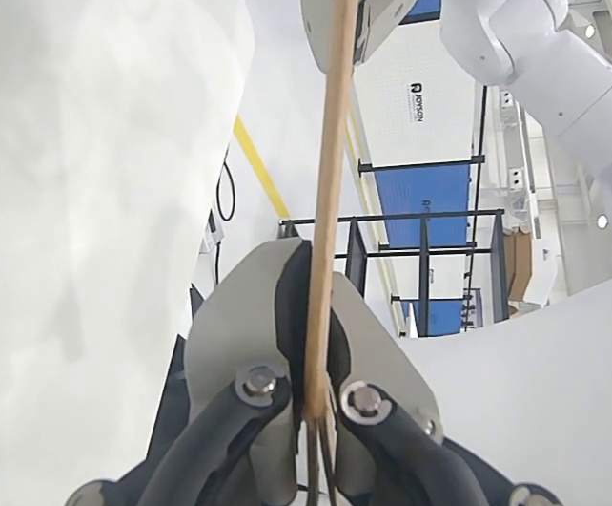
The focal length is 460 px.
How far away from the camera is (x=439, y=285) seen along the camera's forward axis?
431.7cm

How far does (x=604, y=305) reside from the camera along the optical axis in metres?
0.383

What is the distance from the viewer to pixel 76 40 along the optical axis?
1.025 feet

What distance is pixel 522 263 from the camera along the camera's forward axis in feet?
6.200

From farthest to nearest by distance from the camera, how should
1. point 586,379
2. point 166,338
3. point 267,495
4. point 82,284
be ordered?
point 166,338 > point 586,379 > point 82,284 > point 267,495

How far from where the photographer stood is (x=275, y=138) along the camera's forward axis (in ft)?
7.678

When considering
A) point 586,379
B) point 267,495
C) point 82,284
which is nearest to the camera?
point 267,495

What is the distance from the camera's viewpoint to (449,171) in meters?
3.923

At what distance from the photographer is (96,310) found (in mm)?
325

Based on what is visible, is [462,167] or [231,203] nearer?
[231,203]

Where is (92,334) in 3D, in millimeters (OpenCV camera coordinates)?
(-150, 57, 320)

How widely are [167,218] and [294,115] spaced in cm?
231.1

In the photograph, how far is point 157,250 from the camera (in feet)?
1.328

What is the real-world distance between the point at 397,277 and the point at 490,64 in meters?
4.261

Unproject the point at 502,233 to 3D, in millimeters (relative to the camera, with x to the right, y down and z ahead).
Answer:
(855, -85, 1961)

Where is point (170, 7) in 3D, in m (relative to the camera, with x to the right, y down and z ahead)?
(-0.126, -0.227, 0.431)

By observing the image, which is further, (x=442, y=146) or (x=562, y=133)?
(x=442, y=146)

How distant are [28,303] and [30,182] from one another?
0.233 feet

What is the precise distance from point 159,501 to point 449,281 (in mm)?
4391

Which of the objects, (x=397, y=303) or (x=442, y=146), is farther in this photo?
(x=397, y=303)

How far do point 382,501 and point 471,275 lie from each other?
13.465ft

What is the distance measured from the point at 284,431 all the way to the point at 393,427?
21 millimetres

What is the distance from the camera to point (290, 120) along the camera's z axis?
2.545 meters
